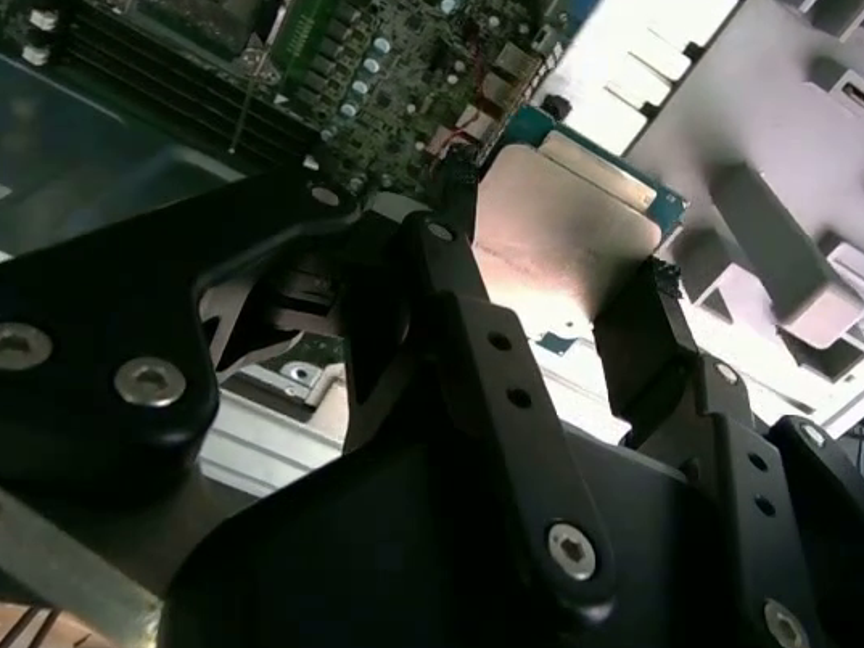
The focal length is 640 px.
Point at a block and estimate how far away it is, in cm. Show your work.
Position in the image: (818, 306)
Opposite edges: (756, 274), (805, 234)
Span in the image = sqrt((805 - 756)**2 + (274 - 234)**2) = 63 px
Actual span ~ 2.9 cm
Depth = focal length * actual span / span in the image = 640 * 2.9 / 63 = 29.5 cm
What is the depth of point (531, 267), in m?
0.148
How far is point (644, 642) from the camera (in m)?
0.063
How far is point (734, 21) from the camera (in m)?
0.343
